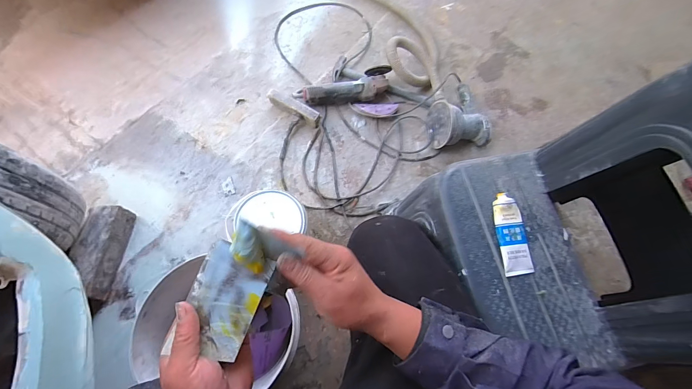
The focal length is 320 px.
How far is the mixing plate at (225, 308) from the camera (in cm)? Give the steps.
Endpoints: (271, 261), (225, 362)
Real size ≈ 12.3 cm
Apparent size = √((271 - 225)² + (362 - 261)²) = 111 px
Depth = focal length · real size / apparent size = 320 · 12.3 / 111 = 35.5 cm
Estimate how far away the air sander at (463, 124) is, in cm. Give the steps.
Endpoints: (428, 123), (489, 123)
Real size ≈ 18.8 cm
Apparent size = 489 - 428 = 61 px
Depth = focal length · real size / apparent size = 320 · 18.8 / 61 = 98.6 cm
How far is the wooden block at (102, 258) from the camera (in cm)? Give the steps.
Endpoints: (121, 206), (87, 297)
Real size ≈ 23.5 cm
Apparent size = √((121 - 87)² + (297 - 206)²) = 97 px
Depth = focal length · real size / apparent size = 320 · 23.5 / 97 = 77.5 cm
